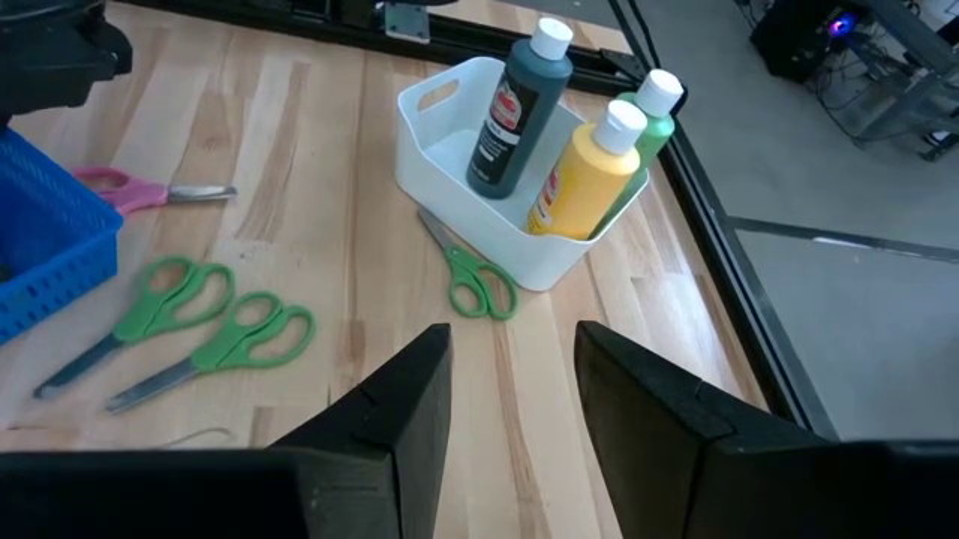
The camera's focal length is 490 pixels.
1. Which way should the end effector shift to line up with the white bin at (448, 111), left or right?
Left.
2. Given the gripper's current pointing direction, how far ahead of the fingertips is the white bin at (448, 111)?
39.2 cm.
